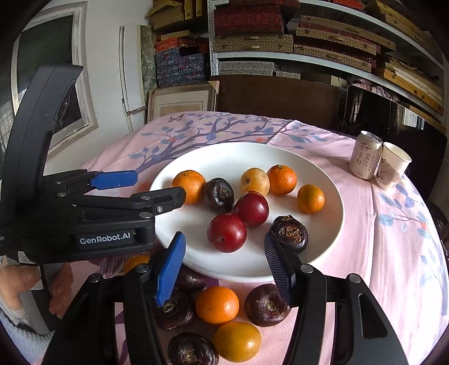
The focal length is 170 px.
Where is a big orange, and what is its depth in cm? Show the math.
Position in the image: (190, 180)
Endpoints: (181, 172), (200, 198)
Span in the image = √((200 − 181)² + (198 − 172)²) = 32 px
Physical span ≈ 4.2 cm
Depth = focal length × physical span ÷ span in the image = 170 × 4.2 ÷ 32 = 22.3 cm
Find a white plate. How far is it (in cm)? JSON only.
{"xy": [226, 161], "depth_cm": 30.8}
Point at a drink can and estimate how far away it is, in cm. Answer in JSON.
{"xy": [367, 152], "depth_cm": 24.6}
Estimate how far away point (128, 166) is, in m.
0.334
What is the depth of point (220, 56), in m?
0.942
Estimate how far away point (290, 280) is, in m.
0.070
